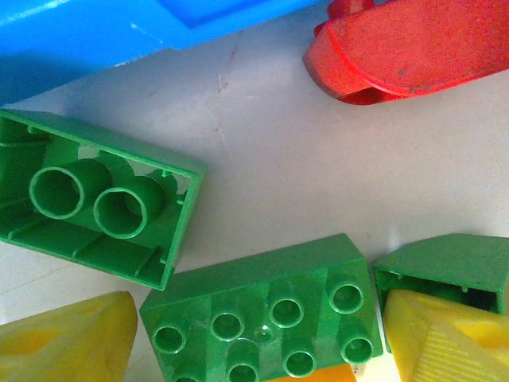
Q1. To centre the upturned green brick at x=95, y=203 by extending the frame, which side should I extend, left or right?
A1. left

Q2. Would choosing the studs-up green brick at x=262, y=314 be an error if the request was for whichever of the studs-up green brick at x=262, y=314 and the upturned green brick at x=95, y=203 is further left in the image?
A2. yes

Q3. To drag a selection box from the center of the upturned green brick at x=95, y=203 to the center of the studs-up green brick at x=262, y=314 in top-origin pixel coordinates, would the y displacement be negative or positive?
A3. positive

